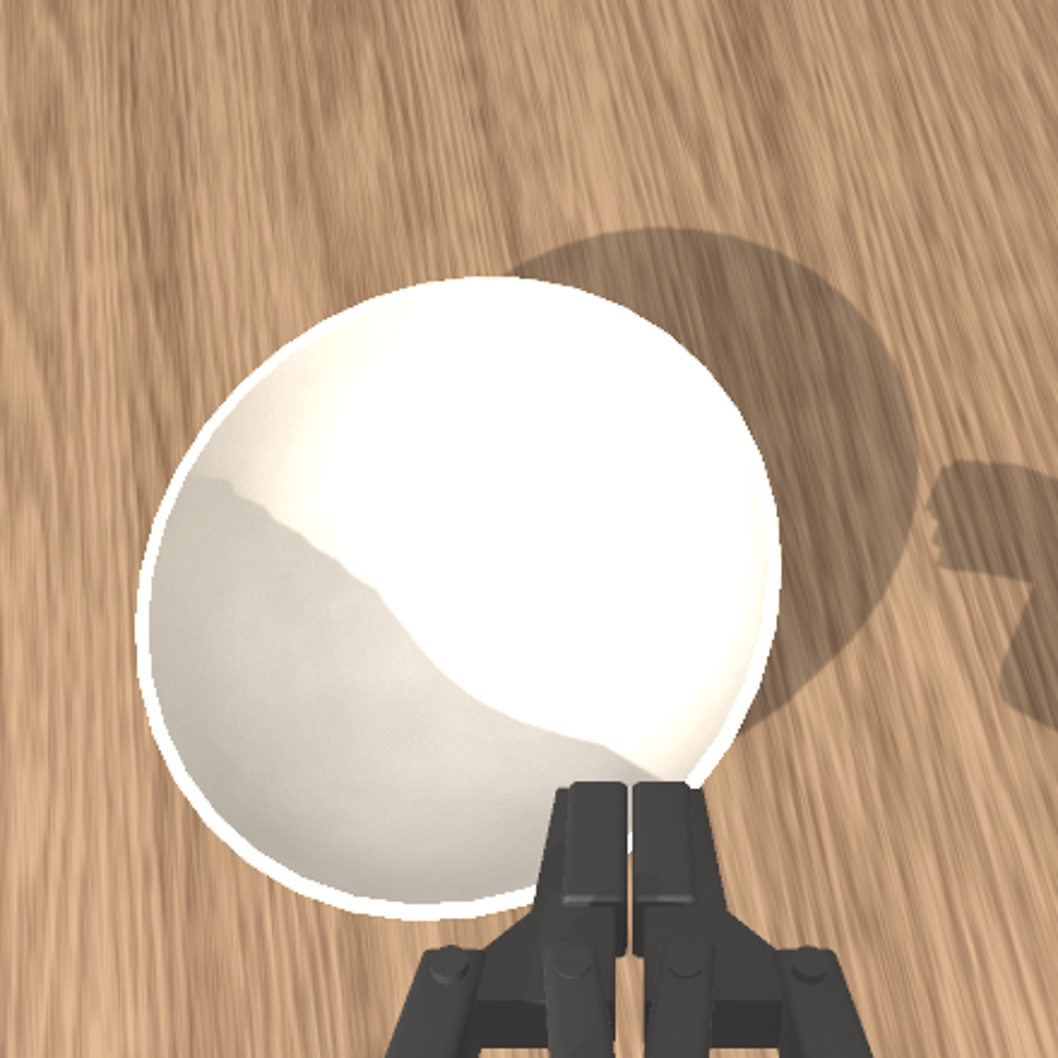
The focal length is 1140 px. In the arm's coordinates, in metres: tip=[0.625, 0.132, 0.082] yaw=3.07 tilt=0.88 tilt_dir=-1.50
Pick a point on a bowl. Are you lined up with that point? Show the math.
Bowl: at (453, 590)
Spot straight below the gripper: (710, 856)
Gap right in the picture ≈ -0.069 m
Gap up in the picture ≈ 0.071 m
Picture right, in the arm's axes = (cos(yaw), sin(yaw)) = (cos(3.07), sin(3.07)) = (-0.997, 0.072)
Picture up, in the arm's axes = (-sin(yaw), cos(yaw)) = (-0.072, -0.997)
Move = gap right × picture right + gap up × picture up = -0.069 × (-0.997, 0.072) + 0.071 × (-0.072, -0.997) = (0.064, -0.076) m
Target = tip + move = (0.625, 0.132) + (0.064, -0.076) = (0.689, 0.056) m
Distance to move = √(0.064² + (-0.076)²) = 0.099 m
Lined up (within 0.02 m)? 0.099 ≥ 0.02, so no
